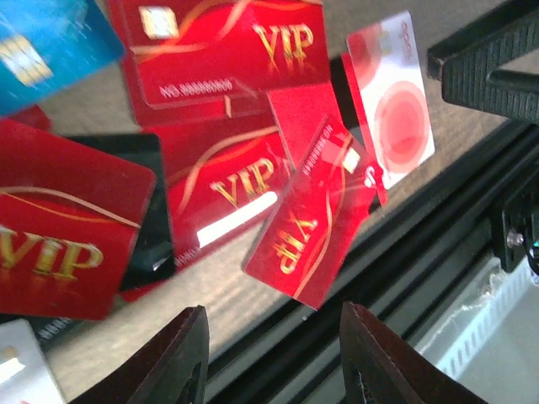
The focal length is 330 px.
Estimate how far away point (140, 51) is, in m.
0.108
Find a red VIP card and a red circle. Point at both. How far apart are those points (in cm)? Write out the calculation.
Red VIP card: at (73, 201), depth ~ 10.2 cm
Red circle: at (401, 117), depth ~ 18.9 cm
Gap across the image ~ 14.5 cm
Depth gap = 18.9 - 10.2 = 8.7 cm
Total distance = sqrt(gap across the image**2 + depth gap**2) = sqrt(14.5**2 + 8.7**2) = 16.9 cm
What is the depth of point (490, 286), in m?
0.274
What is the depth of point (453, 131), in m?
0.223
